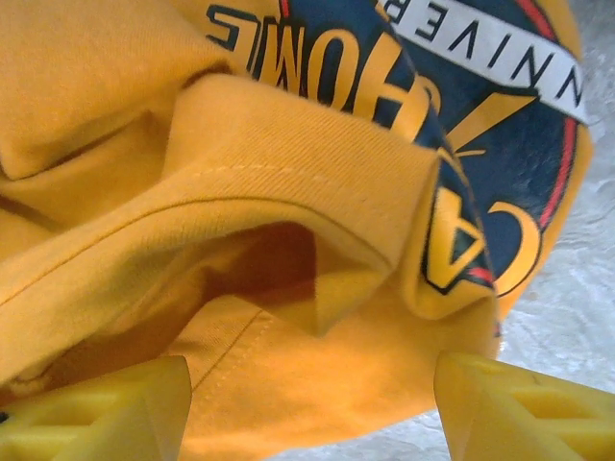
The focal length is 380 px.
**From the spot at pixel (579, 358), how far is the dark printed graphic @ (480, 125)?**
Roughly 11.5 centimeters in a straight line.

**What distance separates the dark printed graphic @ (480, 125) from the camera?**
14.1 centimeters.

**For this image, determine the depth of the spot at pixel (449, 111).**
14.4 centimeters, roughly.

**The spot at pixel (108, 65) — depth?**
8.7 centimeters, roughly.

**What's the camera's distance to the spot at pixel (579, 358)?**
Its depth is about 16.6 centimeters.

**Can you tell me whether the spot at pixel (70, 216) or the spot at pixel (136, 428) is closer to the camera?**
Going with the spot at pixel (136, 428).

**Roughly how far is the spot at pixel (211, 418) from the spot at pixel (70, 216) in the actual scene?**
Just about 7.9 centimeters.

